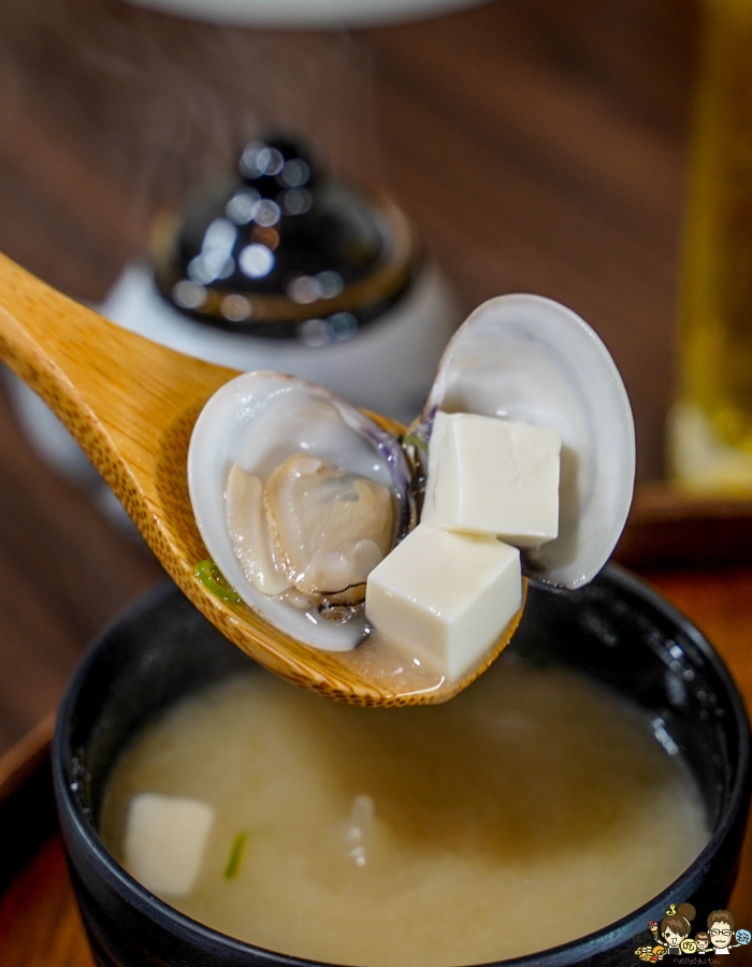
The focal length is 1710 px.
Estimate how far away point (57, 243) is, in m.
0.484
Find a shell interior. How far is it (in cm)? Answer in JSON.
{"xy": [261, 452], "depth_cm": 23.6}
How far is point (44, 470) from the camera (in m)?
0.415
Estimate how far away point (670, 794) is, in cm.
24.2
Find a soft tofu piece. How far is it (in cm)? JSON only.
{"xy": [445, 595], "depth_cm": 21.5}
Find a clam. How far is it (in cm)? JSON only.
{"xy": [363, 482], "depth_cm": 23.7}
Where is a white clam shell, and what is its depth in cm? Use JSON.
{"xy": [562, 400], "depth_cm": 23.3}
